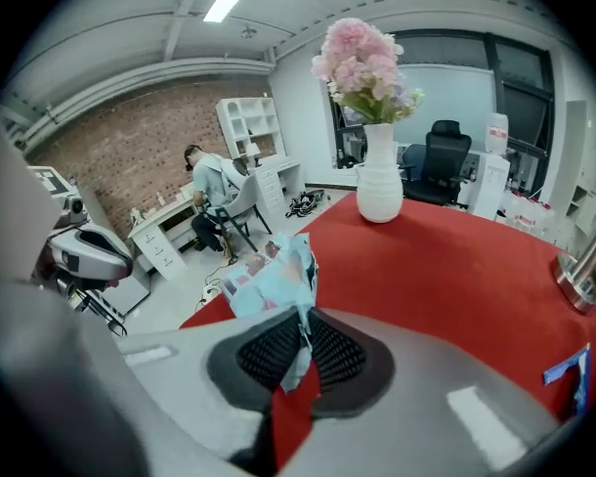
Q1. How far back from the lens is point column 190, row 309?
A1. 114.2 centimeters.

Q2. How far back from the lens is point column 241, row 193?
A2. 120.5 centimeters.

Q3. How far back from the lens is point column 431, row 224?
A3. 26.0 centimeters.

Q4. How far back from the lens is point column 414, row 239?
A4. 24.0 centimeters.

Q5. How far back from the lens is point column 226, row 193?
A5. 125.3 centimeters.

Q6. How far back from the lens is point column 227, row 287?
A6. 15.3 centimeters.

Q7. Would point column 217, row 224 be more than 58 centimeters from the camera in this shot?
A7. Yes.

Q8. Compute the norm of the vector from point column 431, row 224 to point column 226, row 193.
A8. 143.3 centimeters.

